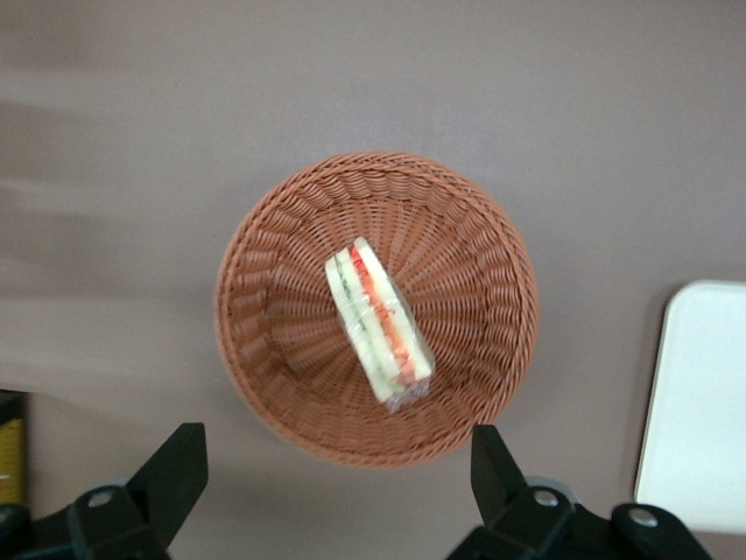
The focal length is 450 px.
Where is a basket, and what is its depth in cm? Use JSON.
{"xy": [264, 350], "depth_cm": 44.9}
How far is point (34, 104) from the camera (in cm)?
44.0
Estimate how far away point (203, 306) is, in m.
0.466
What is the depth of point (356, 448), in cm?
43.6
